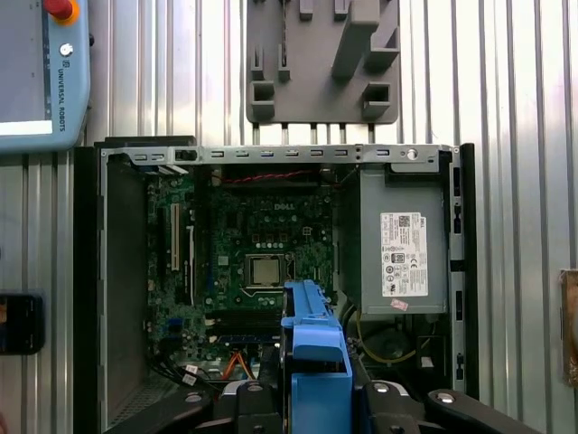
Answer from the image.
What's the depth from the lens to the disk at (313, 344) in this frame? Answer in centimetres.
~12.4 cm.
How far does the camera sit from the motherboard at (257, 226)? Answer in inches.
~18.5 in.
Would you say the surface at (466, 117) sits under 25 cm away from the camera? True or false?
False.
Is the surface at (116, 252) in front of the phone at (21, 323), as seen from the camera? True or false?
True.
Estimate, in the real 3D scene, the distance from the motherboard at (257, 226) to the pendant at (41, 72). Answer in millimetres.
~343 mm.
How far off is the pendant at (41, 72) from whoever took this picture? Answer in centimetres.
~45.6 cm.
